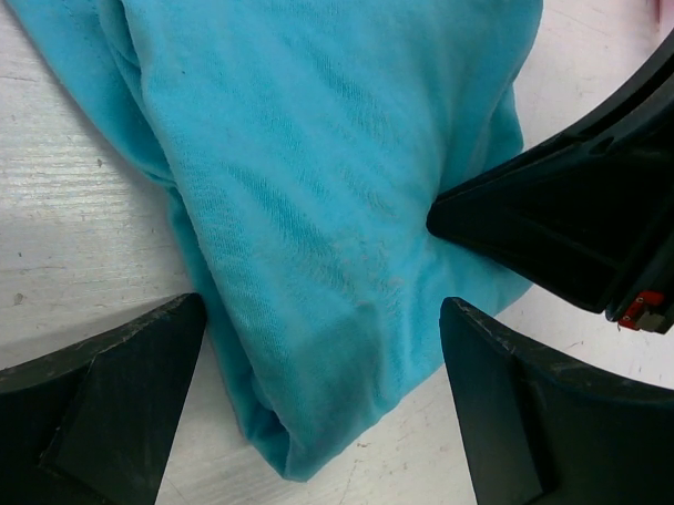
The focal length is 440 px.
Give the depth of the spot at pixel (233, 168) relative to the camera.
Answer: 5.1 inches.
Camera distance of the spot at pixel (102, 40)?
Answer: 5.0 inches.
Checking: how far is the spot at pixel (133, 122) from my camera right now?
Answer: 5.2 inches.
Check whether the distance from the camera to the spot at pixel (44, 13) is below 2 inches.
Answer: Nope.
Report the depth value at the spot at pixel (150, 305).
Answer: 5.7 inches.
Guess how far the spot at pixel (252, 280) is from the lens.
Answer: 5.1 inches.
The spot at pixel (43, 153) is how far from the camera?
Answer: 4.9 inches.
